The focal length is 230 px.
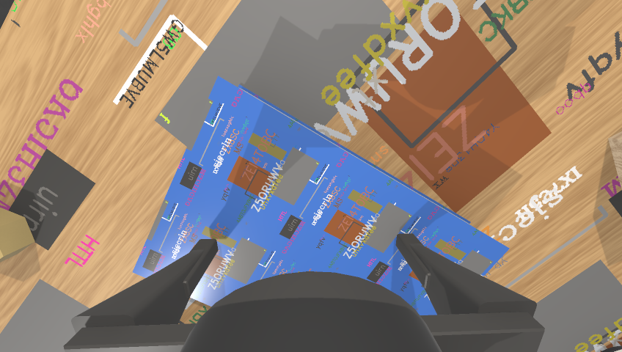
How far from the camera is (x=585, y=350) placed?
0.611 feet

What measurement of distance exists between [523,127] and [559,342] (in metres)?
0.186

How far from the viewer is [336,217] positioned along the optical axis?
4.63 inches

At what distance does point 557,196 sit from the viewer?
149 millimetres

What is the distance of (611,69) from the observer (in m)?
0.128

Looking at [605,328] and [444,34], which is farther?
[605,328]

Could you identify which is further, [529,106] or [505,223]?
[505,223]

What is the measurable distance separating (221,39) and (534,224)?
0.759ft

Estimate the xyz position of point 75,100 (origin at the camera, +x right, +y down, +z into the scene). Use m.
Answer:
(-0.137, -0.044, 0.132)

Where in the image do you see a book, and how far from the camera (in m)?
(296, 207), 0.116 m

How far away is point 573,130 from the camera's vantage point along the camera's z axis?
0.138 meters

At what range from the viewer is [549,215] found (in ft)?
0.502

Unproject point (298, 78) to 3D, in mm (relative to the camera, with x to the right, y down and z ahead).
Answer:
(-7, -56, 129)

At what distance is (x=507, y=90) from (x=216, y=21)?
0.169 m

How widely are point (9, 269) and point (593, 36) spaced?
40.1 cm

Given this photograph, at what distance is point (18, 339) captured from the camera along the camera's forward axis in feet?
0.591

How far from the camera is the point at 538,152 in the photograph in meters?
0.141
